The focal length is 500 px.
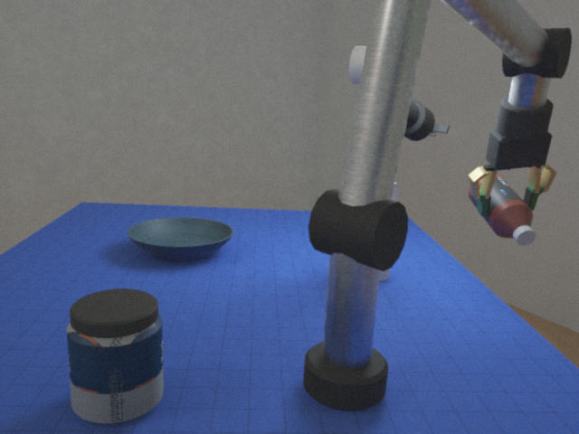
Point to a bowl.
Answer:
(180, 236)

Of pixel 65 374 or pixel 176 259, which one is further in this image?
pixel 176 259

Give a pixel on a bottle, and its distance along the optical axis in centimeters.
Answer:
(508, 213), 79.4 centimeters

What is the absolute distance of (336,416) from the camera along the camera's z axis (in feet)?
1.552

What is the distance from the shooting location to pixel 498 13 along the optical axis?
1.790 ft

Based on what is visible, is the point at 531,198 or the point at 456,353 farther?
the point at 531,198

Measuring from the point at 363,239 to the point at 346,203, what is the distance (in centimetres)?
3.9

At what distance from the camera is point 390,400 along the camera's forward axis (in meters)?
0.501

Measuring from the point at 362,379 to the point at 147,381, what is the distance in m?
0.199

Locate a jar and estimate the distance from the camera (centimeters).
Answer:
[115, 355], 42.3 centimeters

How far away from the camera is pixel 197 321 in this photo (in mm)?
646

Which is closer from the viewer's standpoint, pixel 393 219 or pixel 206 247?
pixel 393 219

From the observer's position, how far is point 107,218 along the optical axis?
1098 mm

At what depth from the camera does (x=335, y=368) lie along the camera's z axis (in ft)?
1.607

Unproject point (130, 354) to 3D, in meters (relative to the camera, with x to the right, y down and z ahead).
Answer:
(-0.137, 0.119, 0.429)

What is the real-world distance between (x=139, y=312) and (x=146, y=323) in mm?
11

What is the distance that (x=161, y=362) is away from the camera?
469mm

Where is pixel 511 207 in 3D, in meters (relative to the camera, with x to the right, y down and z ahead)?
(0.354, -0.015, 0.795)

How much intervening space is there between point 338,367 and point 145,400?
0.183 metres

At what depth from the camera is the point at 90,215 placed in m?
1.113
